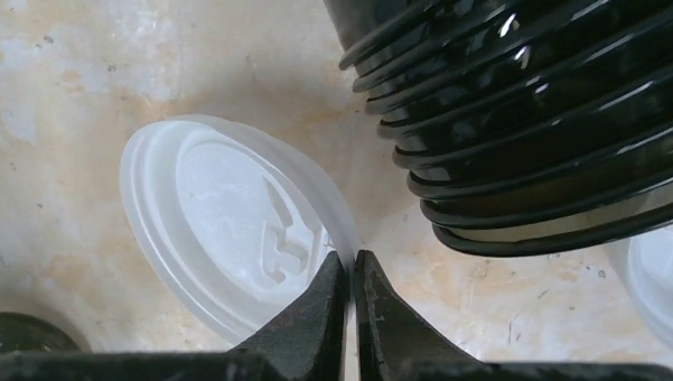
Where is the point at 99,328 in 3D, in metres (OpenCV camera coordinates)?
(-0.109, 0.064, 0.227)

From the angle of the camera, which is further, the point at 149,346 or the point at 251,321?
the point at 149,346

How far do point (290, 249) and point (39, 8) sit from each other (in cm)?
11.3

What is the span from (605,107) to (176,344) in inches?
8.07

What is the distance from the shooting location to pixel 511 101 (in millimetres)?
87

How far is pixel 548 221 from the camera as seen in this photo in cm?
9.2

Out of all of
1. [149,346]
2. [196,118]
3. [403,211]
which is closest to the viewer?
[196,118]

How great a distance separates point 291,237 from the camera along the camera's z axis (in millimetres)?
157

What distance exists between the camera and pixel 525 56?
3.25 inches

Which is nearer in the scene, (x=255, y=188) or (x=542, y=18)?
(x=542, y=18)

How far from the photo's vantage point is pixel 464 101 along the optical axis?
3.64 inches

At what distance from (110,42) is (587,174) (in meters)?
0.151

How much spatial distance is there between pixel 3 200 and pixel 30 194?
0.013 meters

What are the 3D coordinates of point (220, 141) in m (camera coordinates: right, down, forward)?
(-0.036, -0.015, 0.153)

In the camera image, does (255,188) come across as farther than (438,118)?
Yes

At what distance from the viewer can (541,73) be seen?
8.2cm

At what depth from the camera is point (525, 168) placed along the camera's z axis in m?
0.090

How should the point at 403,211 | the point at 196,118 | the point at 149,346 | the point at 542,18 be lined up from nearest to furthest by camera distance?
the point at 542,18, the point at 196,118, the point at 403,211, the point at 149,346

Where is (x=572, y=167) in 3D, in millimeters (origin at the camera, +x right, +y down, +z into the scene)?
(42, -4, 83)

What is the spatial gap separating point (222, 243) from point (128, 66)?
68 mm

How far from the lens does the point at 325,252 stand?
15.0 cm

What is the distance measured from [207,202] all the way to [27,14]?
84 millimetres

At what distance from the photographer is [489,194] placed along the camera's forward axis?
9.6 centimetres
